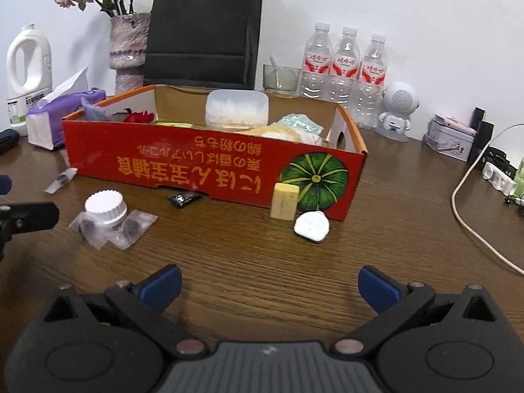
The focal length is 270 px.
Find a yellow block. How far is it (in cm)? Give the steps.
Position in the image: (285, 201)
Endpoints: (271, 199), (297, 204)
Size in the image = sqrt((297 - 271)^2 + (204 - 199)^2) = 26 px
Physical size: about 2.2 cm
Distance from the camera = focal length * physical size / size in the image = 270 * 2.2 / 26 = 22.8 cm
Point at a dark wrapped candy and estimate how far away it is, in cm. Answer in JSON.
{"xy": [184, 198], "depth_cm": 24.4}
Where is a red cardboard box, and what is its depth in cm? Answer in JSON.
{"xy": [212, 166], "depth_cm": 23.8}
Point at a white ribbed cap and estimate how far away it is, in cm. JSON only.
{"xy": [104, 210], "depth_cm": 20.0}
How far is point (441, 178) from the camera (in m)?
0.401
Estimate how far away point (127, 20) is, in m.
0.483
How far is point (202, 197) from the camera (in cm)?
25.9
